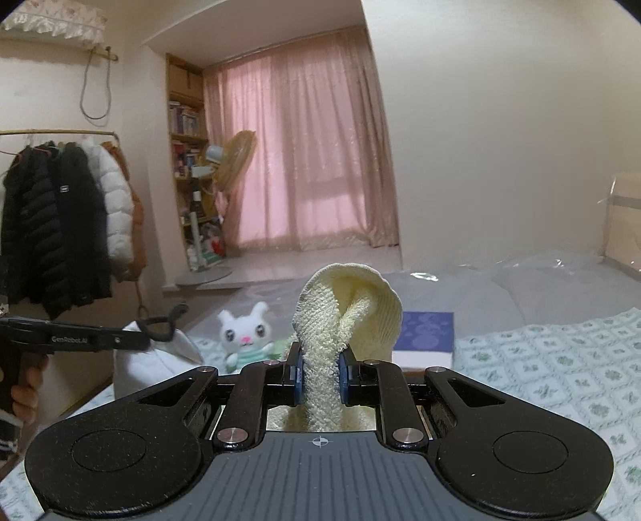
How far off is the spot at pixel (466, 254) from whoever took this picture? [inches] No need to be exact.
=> 52 in
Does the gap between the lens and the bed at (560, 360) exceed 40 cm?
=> yep
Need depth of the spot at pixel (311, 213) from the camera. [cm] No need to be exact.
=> 220 cm
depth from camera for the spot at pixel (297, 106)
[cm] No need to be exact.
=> 200 cm
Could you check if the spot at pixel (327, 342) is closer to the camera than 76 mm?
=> nope
